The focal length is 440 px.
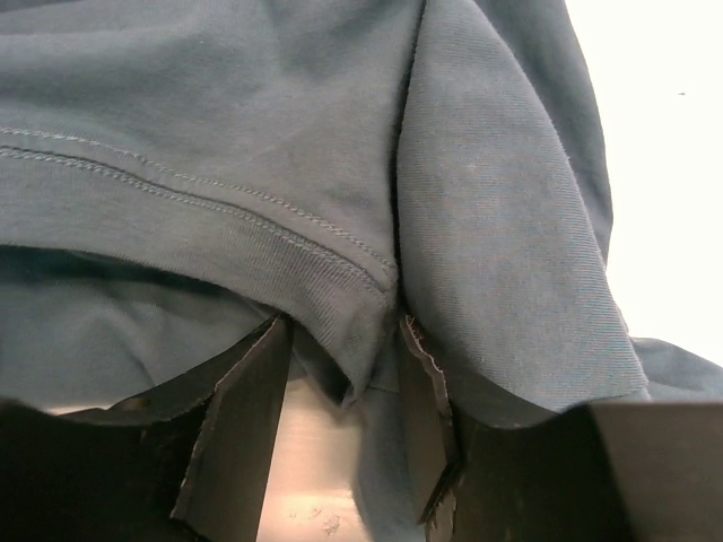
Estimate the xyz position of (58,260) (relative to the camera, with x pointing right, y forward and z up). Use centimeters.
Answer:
(-9.4, 13.6, 0.5)

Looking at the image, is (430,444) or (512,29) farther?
(512,29)

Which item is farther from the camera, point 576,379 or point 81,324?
point 81,324

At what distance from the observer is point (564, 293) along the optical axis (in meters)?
0.117

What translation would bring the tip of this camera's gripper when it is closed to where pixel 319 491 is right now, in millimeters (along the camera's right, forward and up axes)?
(-10, 17, -65)

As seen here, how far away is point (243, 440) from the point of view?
85 mm

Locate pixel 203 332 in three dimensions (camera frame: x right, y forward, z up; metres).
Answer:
(-0.052, 0.144, -0.018)

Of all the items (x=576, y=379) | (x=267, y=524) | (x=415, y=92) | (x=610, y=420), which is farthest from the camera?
(x=267, y=524)

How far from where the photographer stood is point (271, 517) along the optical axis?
16.4 cm

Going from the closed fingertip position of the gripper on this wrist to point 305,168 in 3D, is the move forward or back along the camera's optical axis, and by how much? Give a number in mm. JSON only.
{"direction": "back", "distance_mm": 20}

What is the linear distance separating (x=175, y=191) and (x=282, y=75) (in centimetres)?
5.3

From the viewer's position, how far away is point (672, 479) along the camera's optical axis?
0.104 feet

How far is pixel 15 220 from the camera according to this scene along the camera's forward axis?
0.111m

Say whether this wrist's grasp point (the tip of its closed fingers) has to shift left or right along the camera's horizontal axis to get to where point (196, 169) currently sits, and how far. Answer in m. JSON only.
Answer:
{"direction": "left", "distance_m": 0.041}

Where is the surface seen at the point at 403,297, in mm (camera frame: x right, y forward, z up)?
(13, 141, -6)

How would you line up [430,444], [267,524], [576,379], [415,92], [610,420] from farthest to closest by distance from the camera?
[267,524]
[415,92]
[576,379]
[430,444]
[610,420]

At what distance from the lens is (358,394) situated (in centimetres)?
14.5

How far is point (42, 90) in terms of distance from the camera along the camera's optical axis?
119 millimetres

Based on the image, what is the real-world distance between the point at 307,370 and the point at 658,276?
0.162 m

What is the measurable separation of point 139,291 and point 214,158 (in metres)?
0.050

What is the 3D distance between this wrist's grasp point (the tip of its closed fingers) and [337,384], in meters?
0.021

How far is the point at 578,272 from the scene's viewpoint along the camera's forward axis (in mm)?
118

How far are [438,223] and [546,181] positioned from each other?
33mm

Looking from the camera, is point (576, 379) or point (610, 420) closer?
point (610, 420)

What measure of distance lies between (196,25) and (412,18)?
6.9 cm

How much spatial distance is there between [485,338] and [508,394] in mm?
30

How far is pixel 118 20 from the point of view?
0.434 ft
